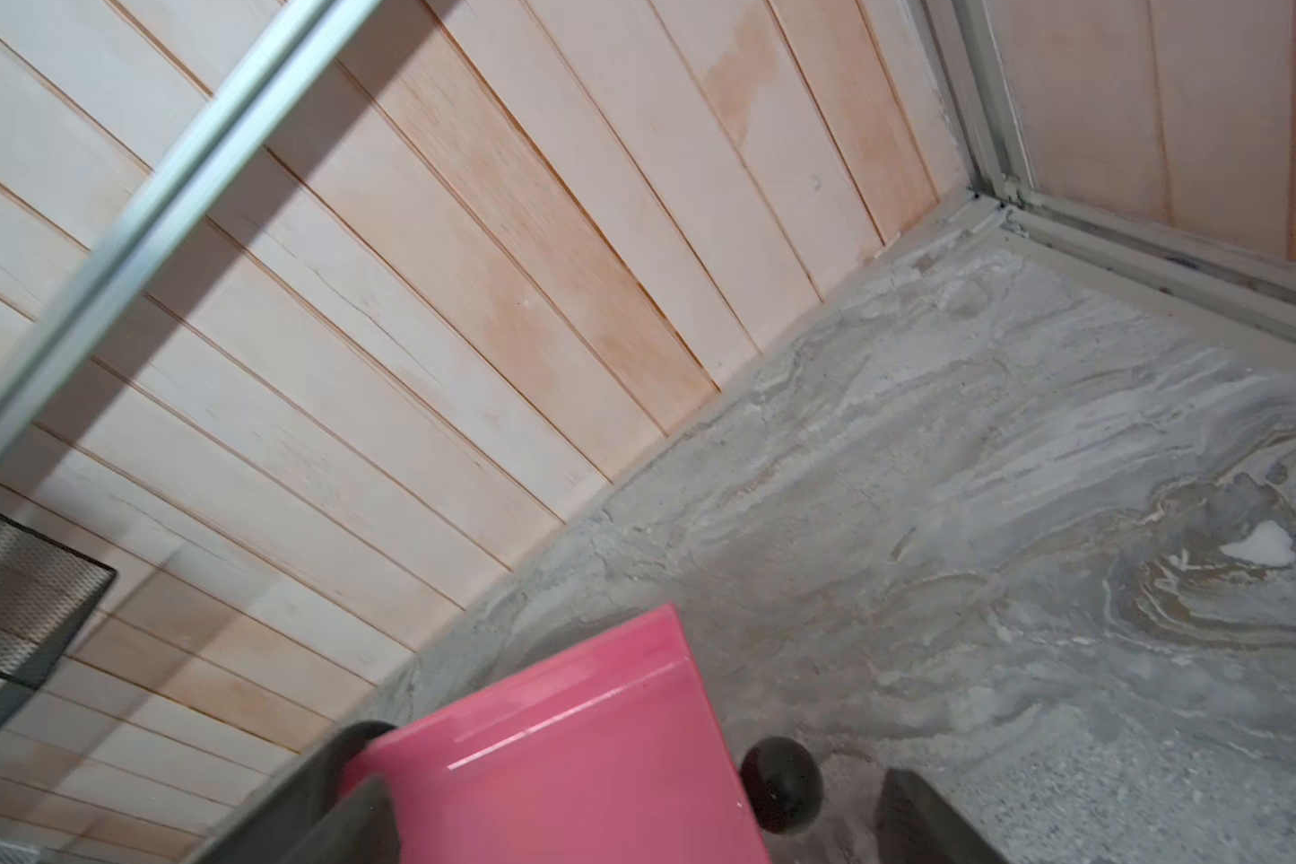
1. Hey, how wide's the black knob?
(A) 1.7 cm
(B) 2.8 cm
(B)
